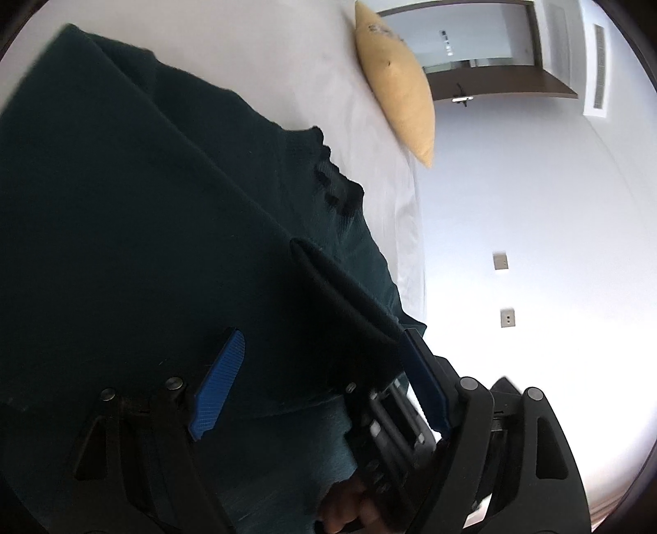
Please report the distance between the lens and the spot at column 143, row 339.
In this image, the depth of the spot at column 143, row 339 is roughly 93 mm.
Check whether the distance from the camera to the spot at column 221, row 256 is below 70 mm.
no
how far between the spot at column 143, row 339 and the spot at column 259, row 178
The straight-line distance between the spot at column 143, row 339 and the spot at column 259, row 178 is 124 mm.
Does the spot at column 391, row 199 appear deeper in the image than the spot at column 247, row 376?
yes
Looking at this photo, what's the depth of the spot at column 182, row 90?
The camera's distance to the spot at column 182, row 90 comes out to 104 mm.
